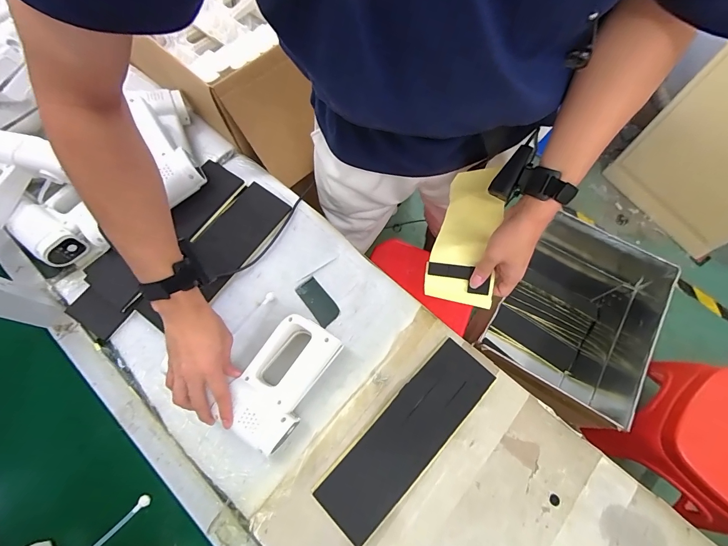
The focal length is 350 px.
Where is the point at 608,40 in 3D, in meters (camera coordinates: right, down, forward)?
(0.244, -0.233, 0.348)

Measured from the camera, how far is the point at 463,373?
882 mm

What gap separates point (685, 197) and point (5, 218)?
76.67 inches

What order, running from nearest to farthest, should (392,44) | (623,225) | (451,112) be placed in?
(392,44), (451,112), (623,225)

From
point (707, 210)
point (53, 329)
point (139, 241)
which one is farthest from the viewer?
point (707, 210)

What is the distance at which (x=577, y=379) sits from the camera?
3.998ft

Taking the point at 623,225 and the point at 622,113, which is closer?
the point at 622,113

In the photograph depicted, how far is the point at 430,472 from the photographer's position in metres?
0.494

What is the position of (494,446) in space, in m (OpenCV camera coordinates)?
(0.193, 0.258, 0.515)

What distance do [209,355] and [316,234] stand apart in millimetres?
280

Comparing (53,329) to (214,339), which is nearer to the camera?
(214,339)

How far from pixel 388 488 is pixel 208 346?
57.5cm

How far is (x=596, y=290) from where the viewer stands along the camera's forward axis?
1238mm

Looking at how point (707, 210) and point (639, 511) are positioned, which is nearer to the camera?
point (639, 511)

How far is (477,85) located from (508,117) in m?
0.089

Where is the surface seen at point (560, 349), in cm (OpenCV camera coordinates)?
(73.2, 28.5, 129.4)

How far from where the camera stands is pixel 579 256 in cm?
129.0

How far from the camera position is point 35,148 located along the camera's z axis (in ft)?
1.989

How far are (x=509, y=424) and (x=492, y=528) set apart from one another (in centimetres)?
13.9

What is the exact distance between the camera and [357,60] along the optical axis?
0.274 metres

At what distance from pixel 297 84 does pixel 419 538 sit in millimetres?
785

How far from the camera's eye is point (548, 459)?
50.3 centimetres

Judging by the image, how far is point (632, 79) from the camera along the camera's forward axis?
34.2 cm
